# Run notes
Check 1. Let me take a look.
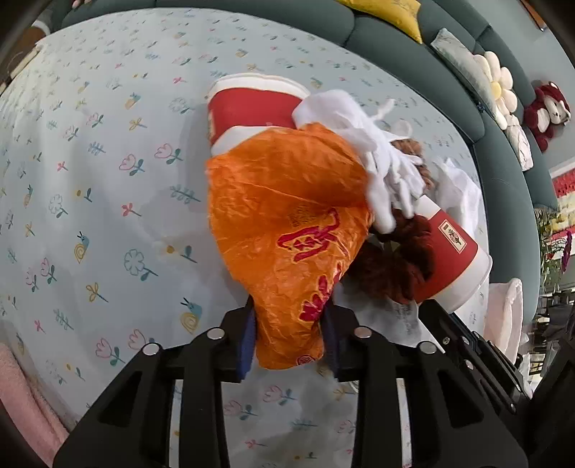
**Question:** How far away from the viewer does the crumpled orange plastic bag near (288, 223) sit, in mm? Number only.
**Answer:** 109

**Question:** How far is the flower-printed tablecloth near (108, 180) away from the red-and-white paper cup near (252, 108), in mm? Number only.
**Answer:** 120

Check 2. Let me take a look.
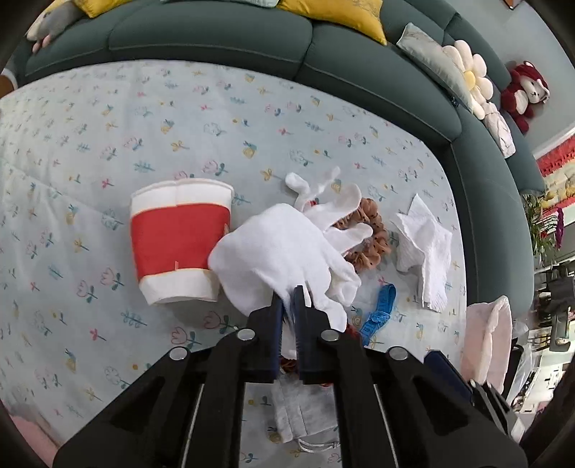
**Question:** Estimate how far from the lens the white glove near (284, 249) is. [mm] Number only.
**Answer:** 129

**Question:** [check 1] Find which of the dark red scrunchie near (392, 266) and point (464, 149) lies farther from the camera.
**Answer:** point (464, 149)

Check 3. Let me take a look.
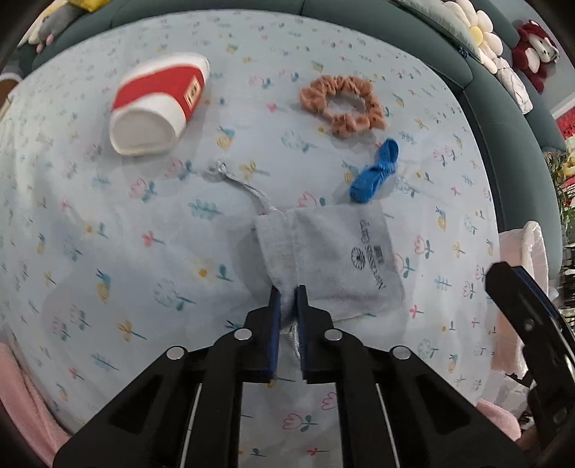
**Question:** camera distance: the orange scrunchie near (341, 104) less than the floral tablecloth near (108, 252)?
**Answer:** no

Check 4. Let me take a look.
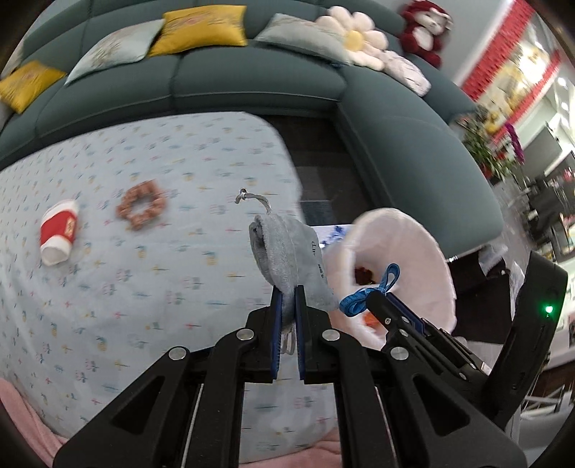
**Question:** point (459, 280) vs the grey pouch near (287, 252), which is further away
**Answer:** point (459, 280)

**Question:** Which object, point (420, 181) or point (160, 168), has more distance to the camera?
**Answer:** point (420, 181)

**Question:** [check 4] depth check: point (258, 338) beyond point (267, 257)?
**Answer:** no

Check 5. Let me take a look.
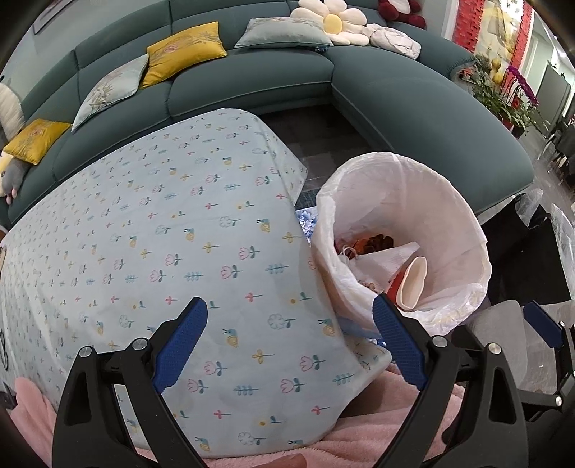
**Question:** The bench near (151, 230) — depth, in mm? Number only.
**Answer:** 272

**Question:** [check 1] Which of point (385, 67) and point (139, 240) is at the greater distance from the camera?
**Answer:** point (385, 67)

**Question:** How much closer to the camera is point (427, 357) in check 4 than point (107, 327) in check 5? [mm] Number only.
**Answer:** 112

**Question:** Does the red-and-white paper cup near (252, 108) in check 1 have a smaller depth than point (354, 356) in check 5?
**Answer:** yes

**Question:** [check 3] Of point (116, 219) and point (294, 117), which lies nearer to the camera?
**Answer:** point (116, 219)

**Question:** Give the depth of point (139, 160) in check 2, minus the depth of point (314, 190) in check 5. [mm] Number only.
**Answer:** -695

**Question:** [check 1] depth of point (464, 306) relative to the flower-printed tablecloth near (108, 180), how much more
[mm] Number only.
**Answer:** 84

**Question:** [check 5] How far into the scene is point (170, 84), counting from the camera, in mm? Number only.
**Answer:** 708

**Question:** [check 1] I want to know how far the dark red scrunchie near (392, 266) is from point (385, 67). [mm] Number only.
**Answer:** 742

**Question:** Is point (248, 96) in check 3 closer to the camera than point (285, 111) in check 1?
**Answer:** no

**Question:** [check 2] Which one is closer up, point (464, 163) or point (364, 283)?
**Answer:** point (364, 283)

